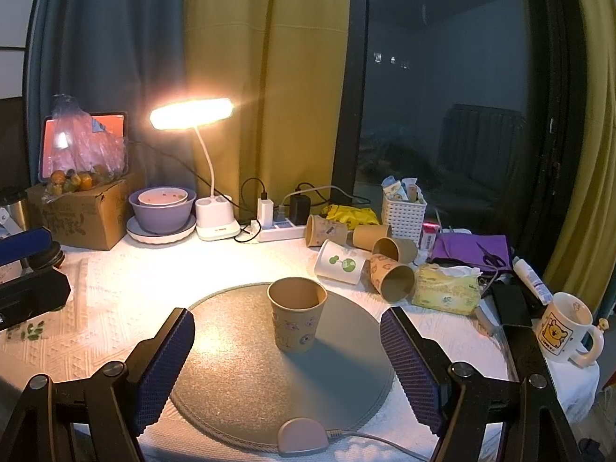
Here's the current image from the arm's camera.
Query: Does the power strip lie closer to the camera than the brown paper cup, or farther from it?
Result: farther
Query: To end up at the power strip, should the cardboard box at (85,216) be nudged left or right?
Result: right
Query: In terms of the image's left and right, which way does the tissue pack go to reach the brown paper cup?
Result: left
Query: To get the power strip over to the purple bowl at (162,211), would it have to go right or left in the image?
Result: left
